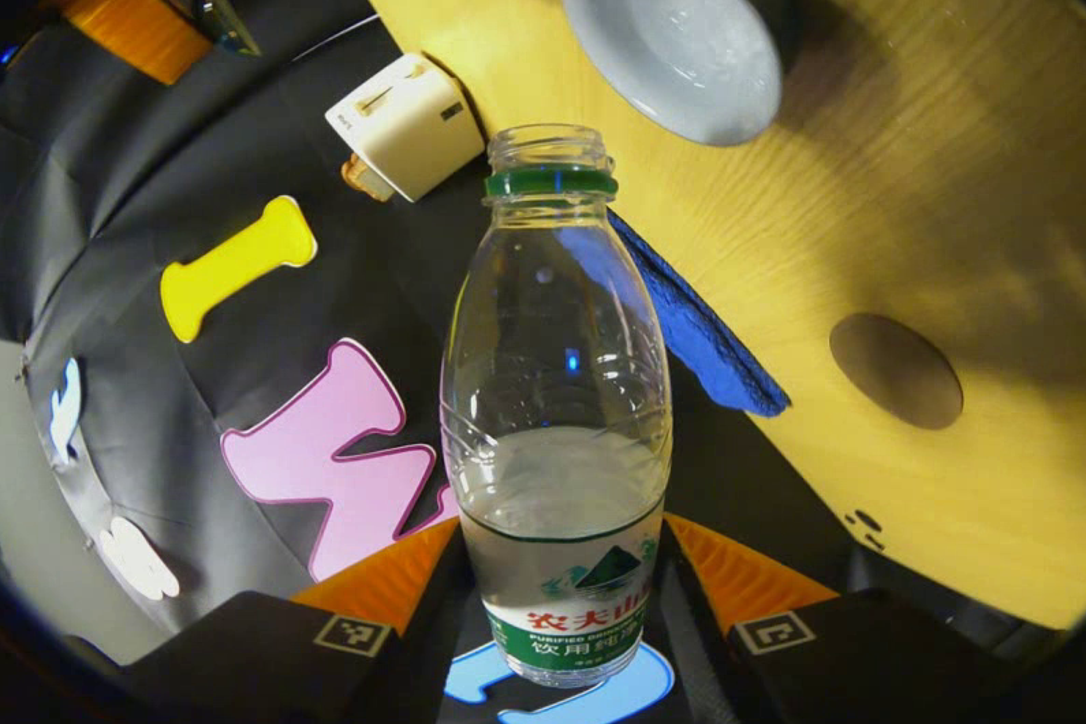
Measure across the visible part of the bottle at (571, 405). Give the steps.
Physical span ~ 5.5 cm
Opposite edges: (441, 405), (670, 405)
Span in the image = 670 - 441 = 229 px
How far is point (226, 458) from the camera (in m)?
0.468
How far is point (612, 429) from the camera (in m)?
0.095
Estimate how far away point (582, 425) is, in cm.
9.4
